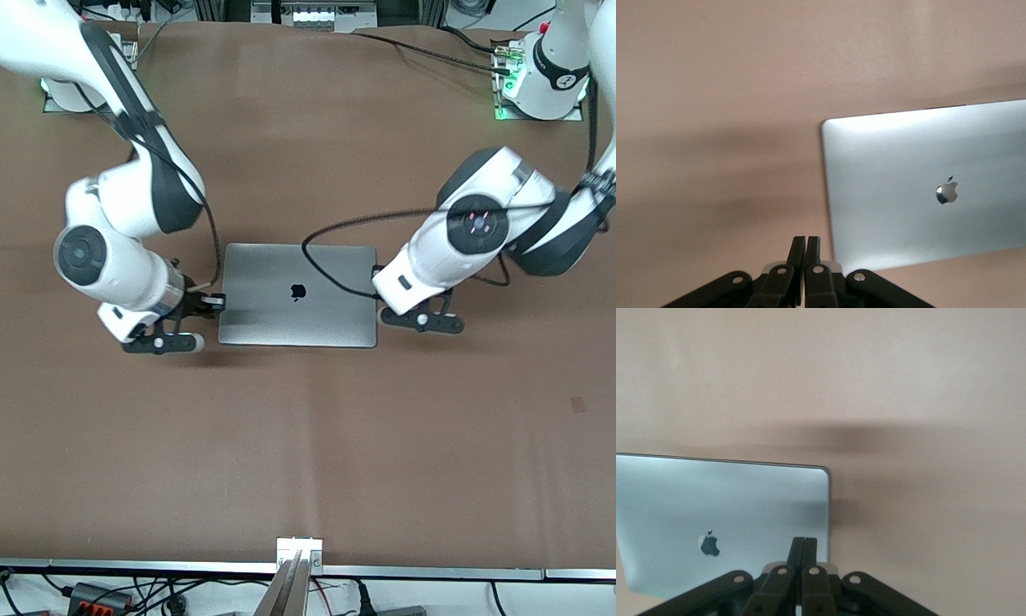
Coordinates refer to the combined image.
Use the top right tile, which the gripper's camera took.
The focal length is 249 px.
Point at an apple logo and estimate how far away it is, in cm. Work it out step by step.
Position in the image: (947, 190)
Edge pixels: (935, 190), (955, 189)
Size in pixels = sqrt((955 - 935)^2 + (190 - 189)^2) = 20 px
True size: about 2.8 cm
Depth = focal length * true size / size in pixels = 249 * 2.8 / 20 = 34.9 cm
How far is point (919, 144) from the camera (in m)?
0.30
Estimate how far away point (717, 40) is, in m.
0.26
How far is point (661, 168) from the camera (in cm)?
28.5
